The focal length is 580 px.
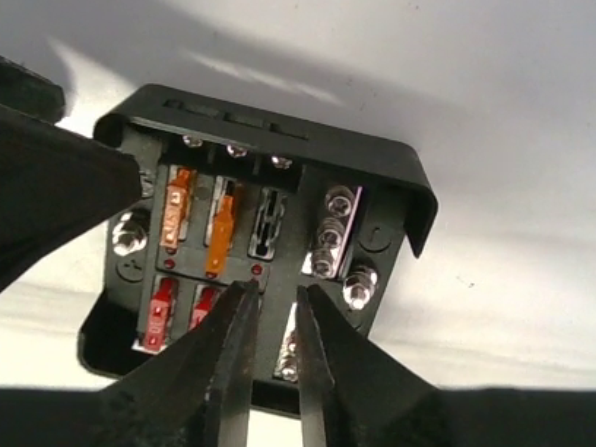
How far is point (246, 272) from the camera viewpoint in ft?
0.540

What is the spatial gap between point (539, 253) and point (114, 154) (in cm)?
13.3

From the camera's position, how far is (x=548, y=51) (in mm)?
154

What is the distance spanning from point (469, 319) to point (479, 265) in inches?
0.86

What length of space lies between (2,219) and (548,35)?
141mm

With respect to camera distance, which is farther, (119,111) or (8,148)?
(119,111)

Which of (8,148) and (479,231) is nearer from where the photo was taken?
(8,148)

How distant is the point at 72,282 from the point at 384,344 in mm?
112

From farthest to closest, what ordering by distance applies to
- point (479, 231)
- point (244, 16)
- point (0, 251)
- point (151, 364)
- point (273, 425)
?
point (273, 425), point (479, 231), point (244, 16), point (0, 251), point (151, 364)

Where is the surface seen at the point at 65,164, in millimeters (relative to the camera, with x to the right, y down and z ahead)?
(-49, -12, 118)

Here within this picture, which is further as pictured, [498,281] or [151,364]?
[498,281]

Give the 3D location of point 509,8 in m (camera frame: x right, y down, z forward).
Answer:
(0.055, -0.056, 0.150)

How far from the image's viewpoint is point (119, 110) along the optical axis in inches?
5.48

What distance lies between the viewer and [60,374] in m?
0.219

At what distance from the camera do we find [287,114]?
166 millimetres

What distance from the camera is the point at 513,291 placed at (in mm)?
191

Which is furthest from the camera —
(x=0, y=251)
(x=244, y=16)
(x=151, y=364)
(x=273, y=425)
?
(x=273, y=425)

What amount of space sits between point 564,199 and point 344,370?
11.8cm

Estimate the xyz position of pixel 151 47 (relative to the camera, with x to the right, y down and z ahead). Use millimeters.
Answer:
(-41, -49, 159)

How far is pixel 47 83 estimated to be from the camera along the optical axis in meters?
0.159

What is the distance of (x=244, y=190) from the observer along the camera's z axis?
0.155 meters

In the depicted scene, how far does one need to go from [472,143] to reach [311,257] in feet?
0.188

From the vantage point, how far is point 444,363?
207mm
